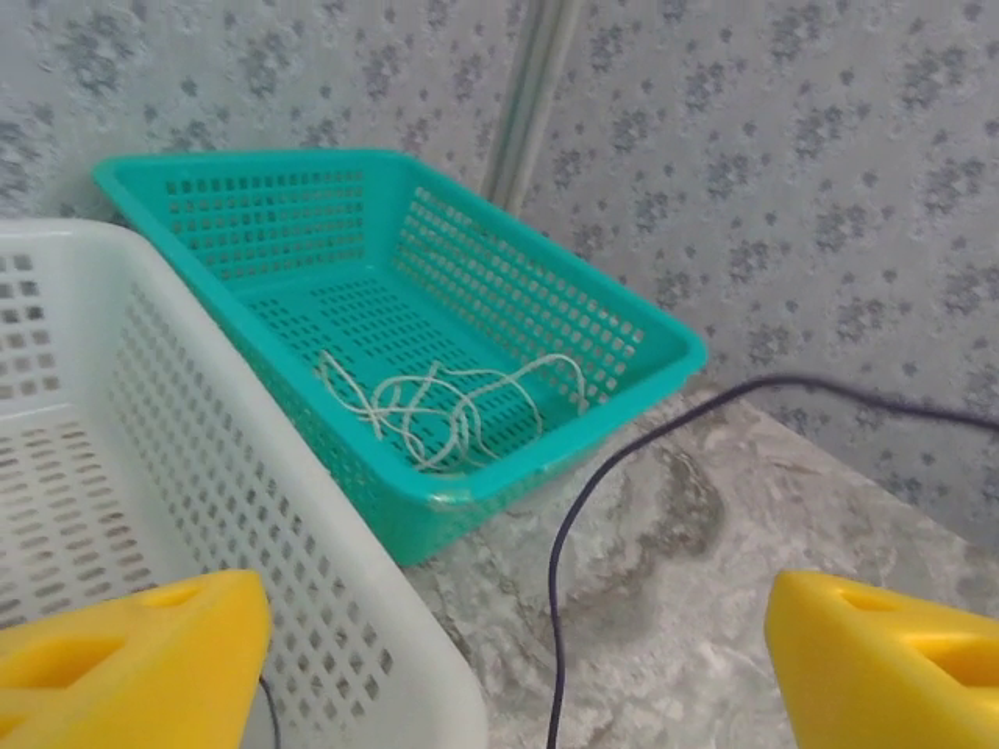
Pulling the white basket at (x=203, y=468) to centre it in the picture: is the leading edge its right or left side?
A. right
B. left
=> A.
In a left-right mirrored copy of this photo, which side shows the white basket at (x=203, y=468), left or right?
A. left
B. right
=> B.
